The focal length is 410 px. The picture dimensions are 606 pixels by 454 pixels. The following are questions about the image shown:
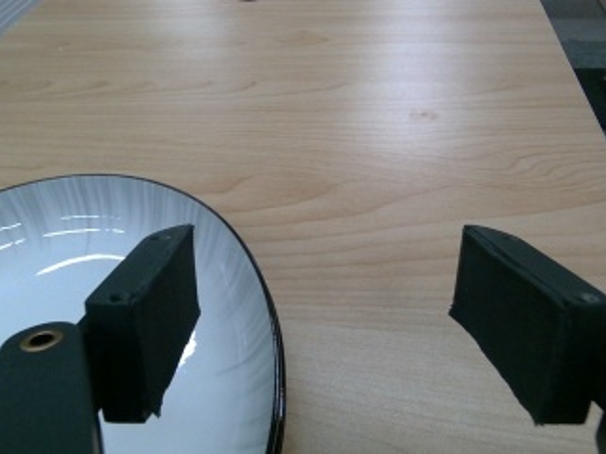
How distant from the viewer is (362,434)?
148mm

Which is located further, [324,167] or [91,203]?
[324,167]

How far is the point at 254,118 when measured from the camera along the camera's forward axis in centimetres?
26.9

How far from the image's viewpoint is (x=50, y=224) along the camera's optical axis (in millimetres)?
177

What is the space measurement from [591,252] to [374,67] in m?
0.184

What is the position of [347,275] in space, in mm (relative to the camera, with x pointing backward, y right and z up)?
(-190, 20, -22)

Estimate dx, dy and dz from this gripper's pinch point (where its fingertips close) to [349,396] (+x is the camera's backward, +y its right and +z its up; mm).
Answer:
(-44, 12, -58)

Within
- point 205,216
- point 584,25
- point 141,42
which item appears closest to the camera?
point 205,216

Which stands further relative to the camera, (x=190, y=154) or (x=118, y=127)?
(x=118, y=127)

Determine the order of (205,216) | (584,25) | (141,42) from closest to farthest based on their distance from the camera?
(205,216) → (141,42) → (584,25)

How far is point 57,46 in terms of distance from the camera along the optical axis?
358 mm

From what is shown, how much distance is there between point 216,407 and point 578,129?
243 millimetres

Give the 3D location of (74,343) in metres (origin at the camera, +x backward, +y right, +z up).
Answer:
(-0.064, -0.036, -0.018)

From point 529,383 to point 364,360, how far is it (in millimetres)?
95

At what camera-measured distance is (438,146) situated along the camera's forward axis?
239mm

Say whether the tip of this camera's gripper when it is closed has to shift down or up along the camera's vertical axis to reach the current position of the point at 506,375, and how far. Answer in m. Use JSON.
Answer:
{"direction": "down", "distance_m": 0.023}

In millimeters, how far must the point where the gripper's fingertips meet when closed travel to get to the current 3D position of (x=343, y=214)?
102

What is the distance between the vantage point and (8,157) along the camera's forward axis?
26.4 cm

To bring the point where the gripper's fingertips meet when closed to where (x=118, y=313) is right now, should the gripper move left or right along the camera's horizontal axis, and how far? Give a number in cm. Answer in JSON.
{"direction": "left", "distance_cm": 3.7}

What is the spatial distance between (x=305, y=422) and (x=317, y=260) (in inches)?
2.84

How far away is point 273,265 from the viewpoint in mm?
196

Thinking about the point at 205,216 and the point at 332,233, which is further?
the point at 332,233

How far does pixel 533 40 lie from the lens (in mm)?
301

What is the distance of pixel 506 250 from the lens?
0.275 feet

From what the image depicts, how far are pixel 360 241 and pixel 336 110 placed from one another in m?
0.105

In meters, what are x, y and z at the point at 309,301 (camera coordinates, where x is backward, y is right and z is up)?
(-0.183, 0.003, -0.033)

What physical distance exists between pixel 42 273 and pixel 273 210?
0.363ft
